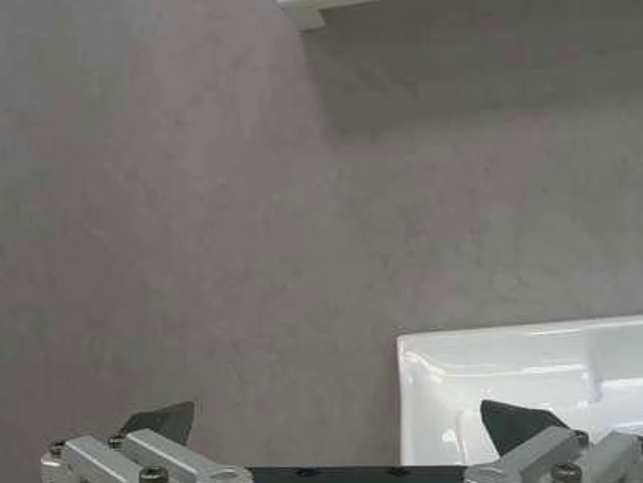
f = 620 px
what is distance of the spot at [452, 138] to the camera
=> 69.4 cm or so.
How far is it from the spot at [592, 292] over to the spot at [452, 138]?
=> About 23.8 cm apart.
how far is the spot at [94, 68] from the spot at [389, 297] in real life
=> It's about 42.8 cm.
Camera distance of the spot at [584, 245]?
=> It's roughly 70.1 cm from the lens.
